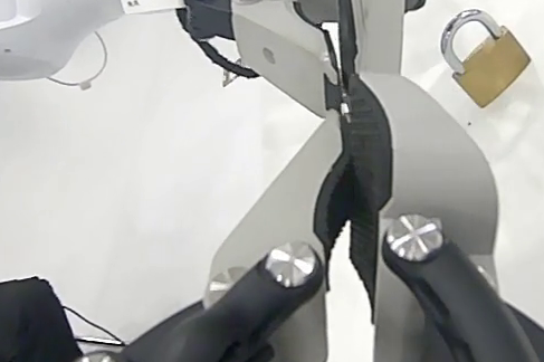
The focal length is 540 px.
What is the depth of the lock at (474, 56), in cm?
31.9
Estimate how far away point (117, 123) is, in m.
2.955
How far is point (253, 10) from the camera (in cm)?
16.6
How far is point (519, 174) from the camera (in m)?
0.291
